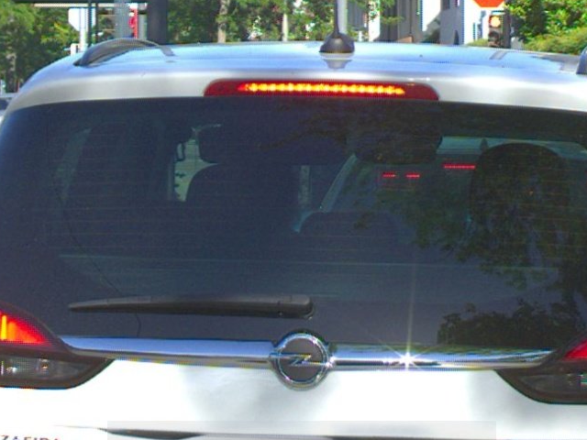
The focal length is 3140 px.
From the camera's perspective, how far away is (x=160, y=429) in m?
5.88

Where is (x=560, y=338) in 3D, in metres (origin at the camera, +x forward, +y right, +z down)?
(5.87, 0.50, 0.22)

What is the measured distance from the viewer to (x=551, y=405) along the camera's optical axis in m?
5.81

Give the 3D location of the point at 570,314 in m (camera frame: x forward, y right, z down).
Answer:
(5.88, 0.52, 0.18)

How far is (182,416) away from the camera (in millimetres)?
5872

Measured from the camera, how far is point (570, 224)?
5898 mm

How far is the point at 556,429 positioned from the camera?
18.9ft

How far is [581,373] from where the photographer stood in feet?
19.2

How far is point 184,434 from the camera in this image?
5828 mm

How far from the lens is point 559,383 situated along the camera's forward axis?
583cm

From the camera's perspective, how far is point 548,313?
584cm
